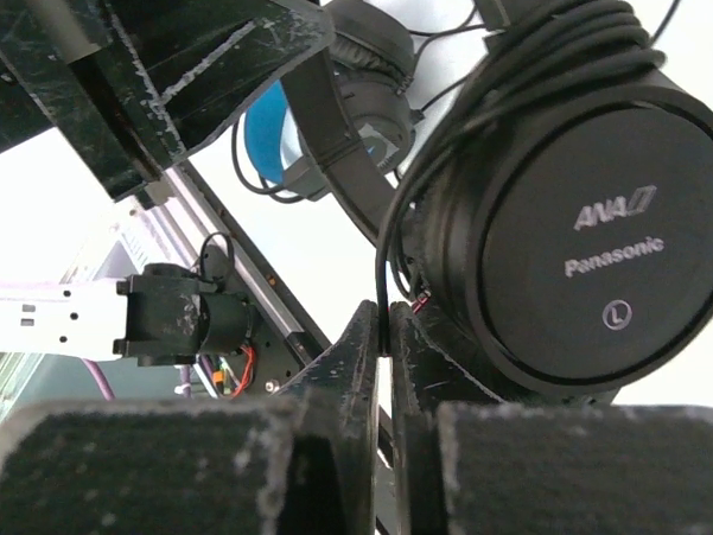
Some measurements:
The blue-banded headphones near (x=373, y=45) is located 32 cm from the end effector's fingertips.
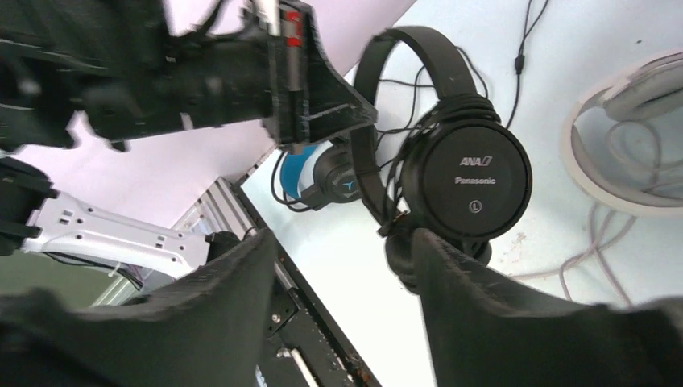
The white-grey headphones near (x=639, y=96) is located 43 cm from the end effector's fingertips.
